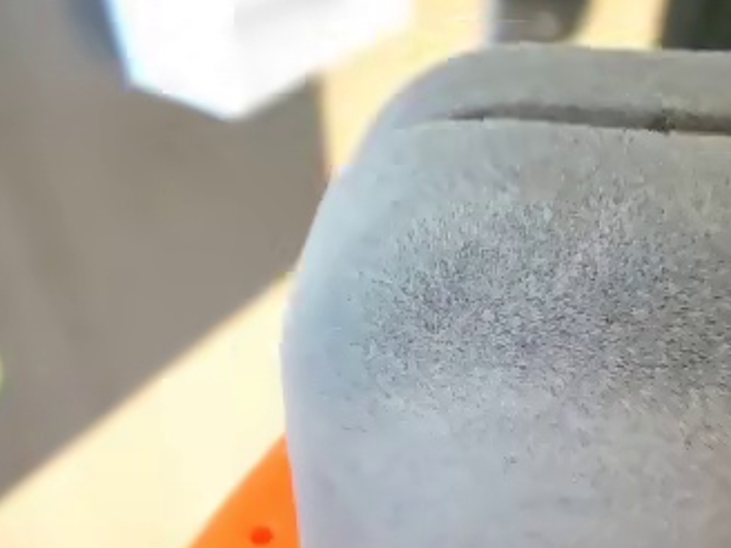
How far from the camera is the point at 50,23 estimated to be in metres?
0.137

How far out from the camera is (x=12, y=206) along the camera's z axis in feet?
0.503

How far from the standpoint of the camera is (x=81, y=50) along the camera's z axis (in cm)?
14.4

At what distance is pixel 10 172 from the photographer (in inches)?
5.86

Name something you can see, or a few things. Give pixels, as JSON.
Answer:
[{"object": "usb", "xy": [667, 379]}]

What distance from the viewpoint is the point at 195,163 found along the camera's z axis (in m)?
0.181
